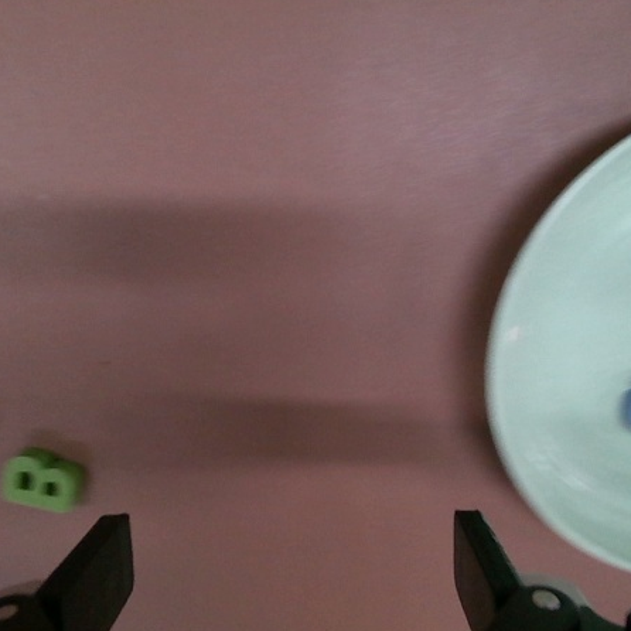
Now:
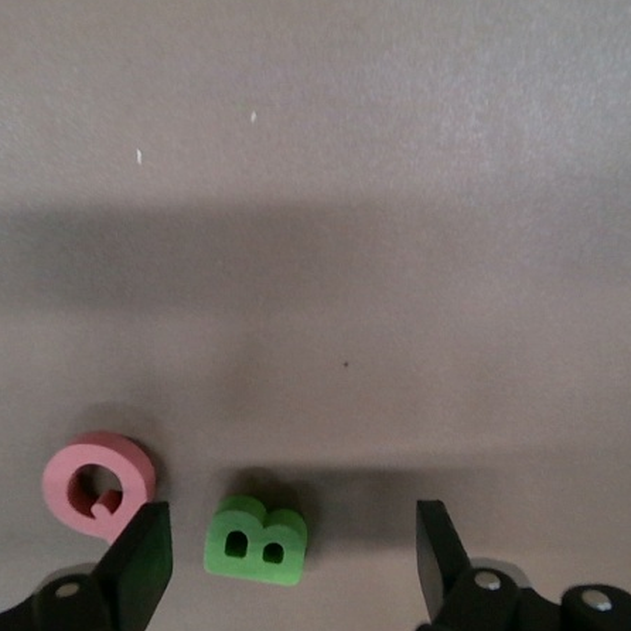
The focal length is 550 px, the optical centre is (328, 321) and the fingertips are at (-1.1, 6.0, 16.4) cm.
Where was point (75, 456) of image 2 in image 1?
out of view
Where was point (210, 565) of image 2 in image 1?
[5, 495]
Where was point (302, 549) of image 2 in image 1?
[74, 487]
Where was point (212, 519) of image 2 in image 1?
[10, 462]
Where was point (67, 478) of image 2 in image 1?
out of view
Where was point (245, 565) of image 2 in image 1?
[31, 496]
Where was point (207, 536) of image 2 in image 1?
[5, 475]
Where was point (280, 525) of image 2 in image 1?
[58, 469]
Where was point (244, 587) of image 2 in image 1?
[29, 513]
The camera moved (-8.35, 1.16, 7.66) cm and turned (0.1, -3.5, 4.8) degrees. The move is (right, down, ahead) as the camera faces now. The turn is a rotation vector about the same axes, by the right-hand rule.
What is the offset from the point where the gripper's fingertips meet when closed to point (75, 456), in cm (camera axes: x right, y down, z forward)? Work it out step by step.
In image 1: out of view, so can't triangulate
Depth by eye: about 16.3 cm
Right of the camera = (x - centre x) * depth / focal length = (75 - 328) * 16.3 / 550 = -7.5 cm
Down from the camera = (y - centre y) * depth / focal length = (456 - 321) * 16.3 / 550 = 4.0 cm
Offset = (right, down, depth) - fingertips = (-7.5, 4.0, 16.3) - (-1.1, 6.0, 16.4) = (-6.4, -2.0, -0.1) cm
Is that point where the fingertips would close? no
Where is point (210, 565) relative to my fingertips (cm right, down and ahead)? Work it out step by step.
In image 1: (5, 495)
Lens distortion: small
With the camera's turn undone = (5, 495) rotated by (-0.1, 3.5, -4.8) degrees = (63, 515)
Shift in x = 63 - 210 = -147 px
Pixels from centre = 63 - 328 = -265 px
Depth = (focal length * move right - pixels from centre * move ahead) / shift = (550 * (-8.35) - (-265) * 7.66) / (-147) = (-4592.5 - (-2029.9)) / (-147) = -2562.6 / (-147) = 17.4 cm
Right of the camera = (x - centre x) * depth / focal length = (210 - 328) * 17.4 / 550 = -3.7 cm
Down from the camera = (y - centre y) * depth / focal length = (565 - 321) * 17.4 / 550 = 7.7 cm
Offset = (right, down, depth) - fingertips = (-3.7, 7.7, 17.4) - (-1.1, 6.0, 16.4) = (-2.6, 1.7, 1.0) cm
Is that point where the fingertips would close? no
